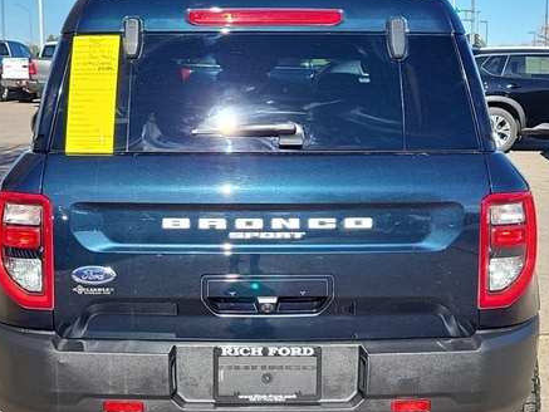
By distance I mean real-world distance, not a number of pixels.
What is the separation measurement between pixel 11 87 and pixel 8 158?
15.2m

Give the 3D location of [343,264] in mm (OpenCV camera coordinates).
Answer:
(217, 184, 3235)

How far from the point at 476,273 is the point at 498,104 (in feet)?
46.8

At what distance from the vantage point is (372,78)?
138 inches

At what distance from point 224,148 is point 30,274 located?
0.74 meters

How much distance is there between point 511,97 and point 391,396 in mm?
14433

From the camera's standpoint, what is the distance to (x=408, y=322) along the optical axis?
327 centimetres

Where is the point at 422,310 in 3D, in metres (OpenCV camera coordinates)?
(0.47, 0.33, 3.29)

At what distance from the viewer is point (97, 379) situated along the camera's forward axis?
10.4 feet

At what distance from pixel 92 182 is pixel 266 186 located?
551 millimetres

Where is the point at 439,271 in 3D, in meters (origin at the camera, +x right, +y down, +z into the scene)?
(0.52, 0.21, 3.27)

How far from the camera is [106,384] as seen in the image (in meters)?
3.18

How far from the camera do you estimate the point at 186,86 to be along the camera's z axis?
11.3 feet

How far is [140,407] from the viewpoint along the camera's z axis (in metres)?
3.21

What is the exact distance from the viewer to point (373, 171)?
3.27 m

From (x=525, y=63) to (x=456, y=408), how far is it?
14.7m

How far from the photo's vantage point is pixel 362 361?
3.22 meters

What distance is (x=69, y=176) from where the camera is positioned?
3251 millimetres
